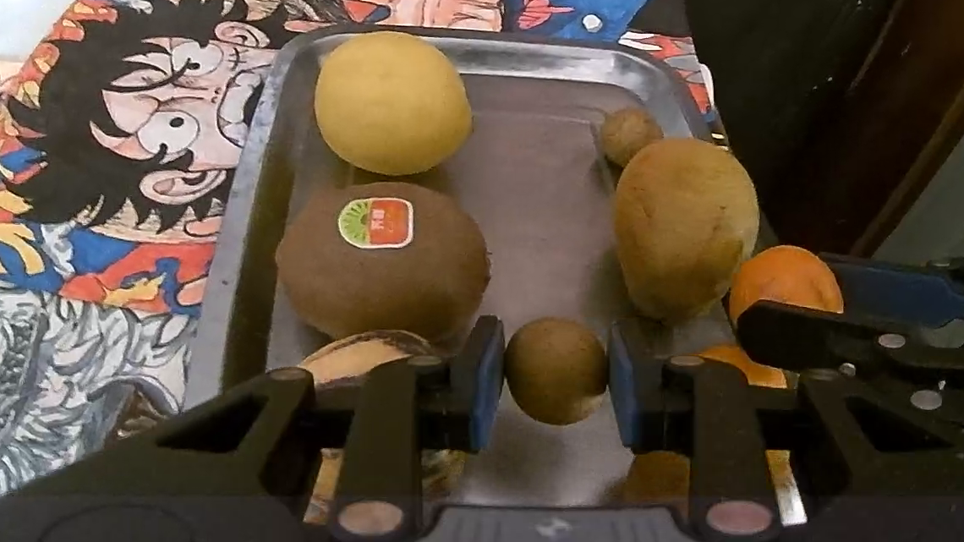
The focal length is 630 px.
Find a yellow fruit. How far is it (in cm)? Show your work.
Pixel: (391, 106)
Endpoints: (319, 127), (461, 80)
Size in pixels = √((461 - 319)² + (127 - 80)²) = 150 px
Real size ≈ 5.7 cm
Depth = focal length · real size / size in pixels = 630 · 5.7 / 150 = 23.9 cm
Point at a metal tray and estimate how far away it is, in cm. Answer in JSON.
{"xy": [533, 178], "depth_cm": 26.6}
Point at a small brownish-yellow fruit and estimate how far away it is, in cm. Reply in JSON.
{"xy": [556, 358], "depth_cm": 13.1}
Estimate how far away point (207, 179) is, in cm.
22.4
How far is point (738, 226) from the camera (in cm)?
20.4
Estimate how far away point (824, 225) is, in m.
0.984
